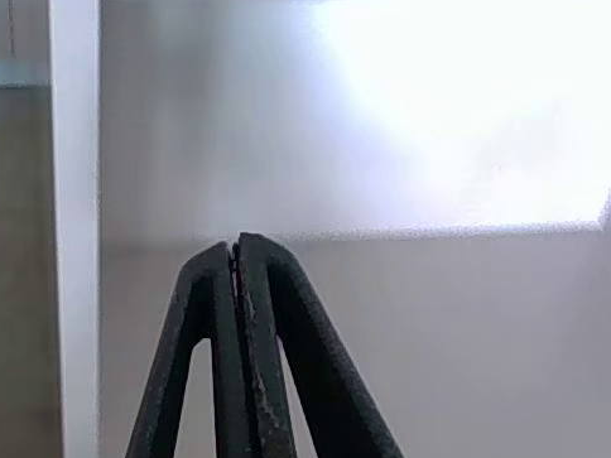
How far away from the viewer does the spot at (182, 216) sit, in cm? 74.6 cm
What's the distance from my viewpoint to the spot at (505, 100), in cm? 78.4 cm
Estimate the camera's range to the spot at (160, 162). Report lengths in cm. 71.3 cm
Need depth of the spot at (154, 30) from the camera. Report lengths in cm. 65.3 cm
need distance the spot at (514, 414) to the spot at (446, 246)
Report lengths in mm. 229 mm
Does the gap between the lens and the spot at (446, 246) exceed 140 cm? No
